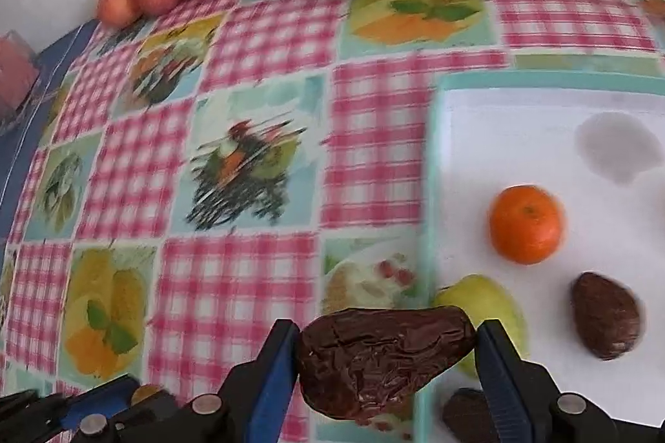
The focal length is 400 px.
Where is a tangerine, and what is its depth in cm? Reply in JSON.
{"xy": [527, 218], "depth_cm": 17.7}
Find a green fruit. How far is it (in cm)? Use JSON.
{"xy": [477, 295], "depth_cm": 16.8}
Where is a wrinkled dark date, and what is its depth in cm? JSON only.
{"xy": [362, 362], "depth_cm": 10.5}
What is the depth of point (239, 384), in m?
0.083
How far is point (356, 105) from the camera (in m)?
0.262
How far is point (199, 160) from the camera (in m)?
0.277
